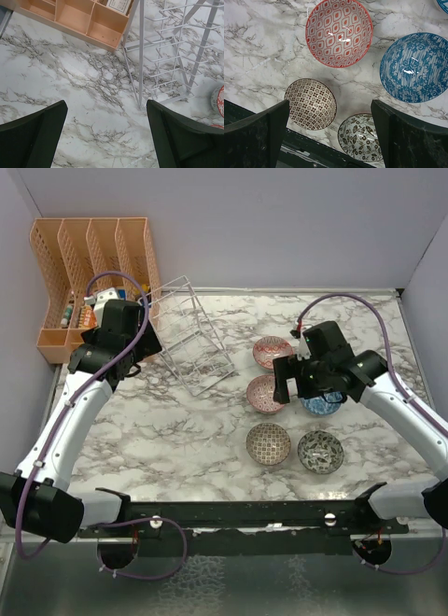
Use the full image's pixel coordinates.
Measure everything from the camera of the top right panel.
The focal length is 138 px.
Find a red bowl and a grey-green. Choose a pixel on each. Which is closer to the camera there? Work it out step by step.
Red bowl: pixel (339, 33), depth ≈ 28.2 cm
Grey-green: pixel (361, 137), depth ≈ 33.3 cm
Depths: 28.2 < 33.3
Closer to the camera: red bowl
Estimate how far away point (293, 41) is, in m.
0.316
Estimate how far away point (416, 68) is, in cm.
26.9
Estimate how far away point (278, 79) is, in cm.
35.1
